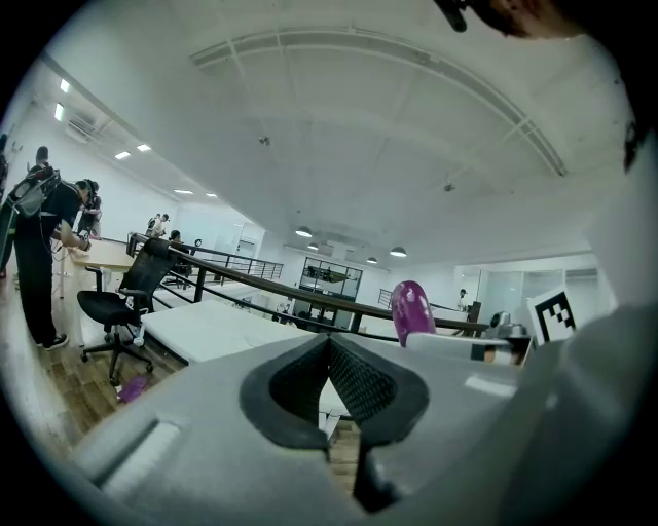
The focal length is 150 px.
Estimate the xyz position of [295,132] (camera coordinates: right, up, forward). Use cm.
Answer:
(-66.2, 253.4, 248.2)

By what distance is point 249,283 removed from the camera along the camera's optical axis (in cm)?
116.9

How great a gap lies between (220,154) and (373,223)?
4.814 meters

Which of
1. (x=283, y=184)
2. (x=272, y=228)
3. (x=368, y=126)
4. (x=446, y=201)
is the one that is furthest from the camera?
(x=272, y=228)

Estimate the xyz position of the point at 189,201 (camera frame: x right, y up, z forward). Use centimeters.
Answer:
(-595.5, 253.8, 504.9)

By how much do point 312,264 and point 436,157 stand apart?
675.8 cm

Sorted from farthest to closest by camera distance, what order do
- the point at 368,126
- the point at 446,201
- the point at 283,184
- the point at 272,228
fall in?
the point at 272,228
the point at 283,184
the point at 446,201
the point at 368,126

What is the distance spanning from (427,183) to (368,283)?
5969 millimetres

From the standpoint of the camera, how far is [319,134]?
2480 millimetres

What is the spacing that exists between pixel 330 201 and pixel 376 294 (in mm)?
5548

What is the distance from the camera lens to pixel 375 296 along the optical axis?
316.91 inches

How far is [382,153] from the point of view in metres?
2.599

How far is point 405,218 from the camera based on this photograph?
442.4cm

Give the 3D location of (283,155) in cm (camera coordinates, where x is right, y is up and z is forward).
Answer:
(-108.5, 248.8, 315.6)

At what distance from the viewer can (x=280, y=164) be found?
350.1 cm

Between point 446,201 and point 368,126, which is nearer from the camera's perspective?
point 368,126

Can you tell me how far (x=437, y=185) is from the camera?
2.808 meters

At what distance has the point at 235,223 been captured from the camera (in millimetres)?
5349

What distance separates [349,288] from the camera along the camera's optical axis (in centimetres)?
802.3

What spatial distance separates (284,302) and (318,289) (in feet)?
6.693

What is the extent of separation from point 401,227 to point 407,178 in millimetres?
2242

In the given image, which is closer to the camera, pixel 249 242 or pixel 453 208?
pixel 453 208

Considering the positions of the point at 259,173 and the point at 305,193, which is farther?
the point at 305,193
